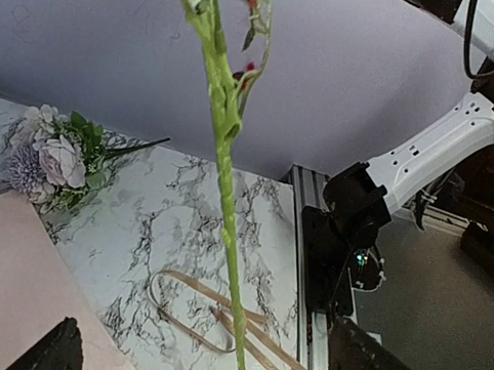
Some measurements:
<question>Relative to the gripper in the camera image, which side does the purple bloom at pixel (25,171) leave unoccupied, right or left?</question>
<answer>Right.</answer>
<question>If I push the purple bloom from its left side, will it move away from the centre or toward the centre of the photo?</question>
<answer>Toward the centre.</answer>
